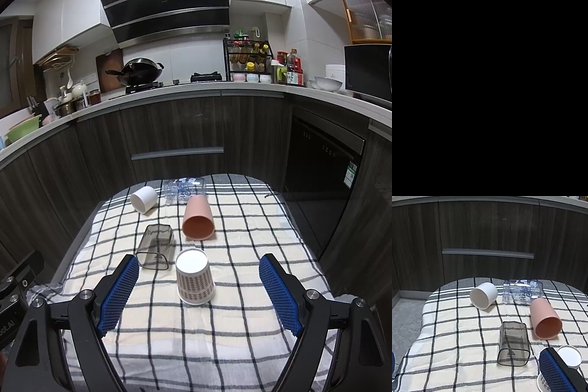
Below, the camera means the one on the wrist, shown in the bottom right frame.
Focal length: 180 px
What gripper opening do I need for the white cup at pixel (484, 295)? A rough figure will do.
9 cm.
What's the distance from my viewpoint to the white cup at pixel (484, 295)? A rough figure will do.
51 cm.
